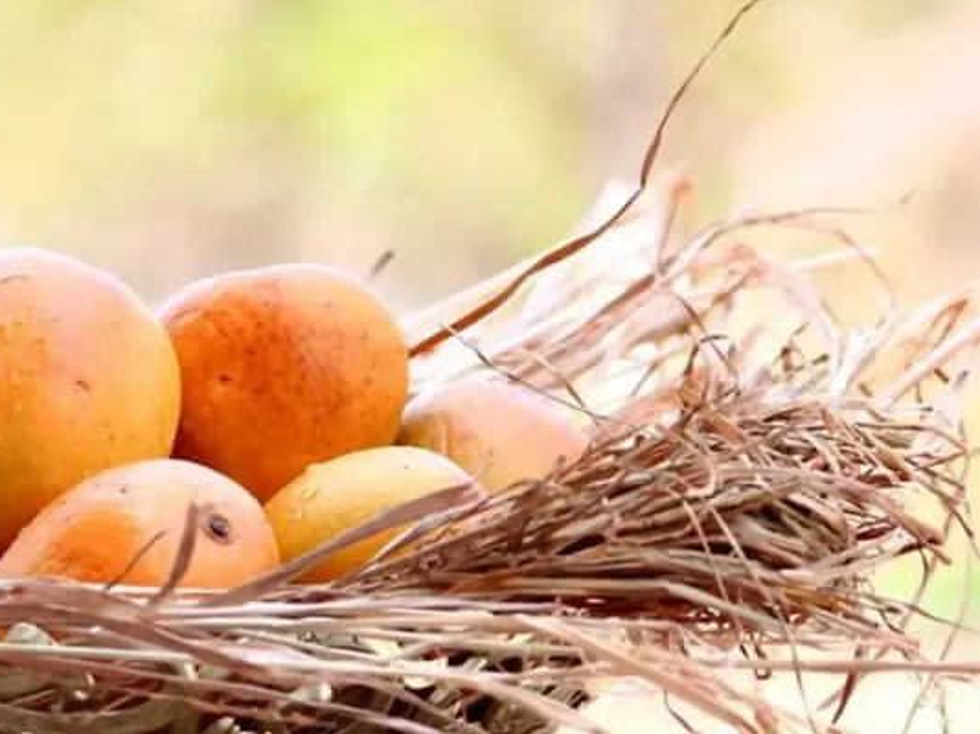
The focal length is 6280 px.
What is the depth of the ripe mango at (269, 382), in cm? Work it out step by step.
Endpoints: (180, 379), (409, 379)
Real size ≈ 6.4 cm
Size in pixels = 409 − 180 = 229 px
Depth = focal length × real size / size in pixels = 6280 × 6.4 / 229 = 175.5 cm
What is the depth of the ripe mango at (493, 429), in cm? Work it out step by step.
Endpoints: (423, 393), (557, 466)
Real size ≈ 4.2 cm
Size in pixels = √((557 − 423)² + (466 − 393)²) = 153 px
Depth = focal length × real size / size in pixels = 6280 × 4.2 / 153 = 172.4 cm
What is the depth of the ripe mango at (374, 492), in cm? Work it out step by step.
Endpoints: (296, 580), (448, 459)
Real size ≈ 5.2 cm
Size in pixels = √((448 − 296)² + (580 − 459)²) = 194 px
Depth = focal length × real size / size in pixels = 6280 × 5.2 / 194 = 168.3 cm
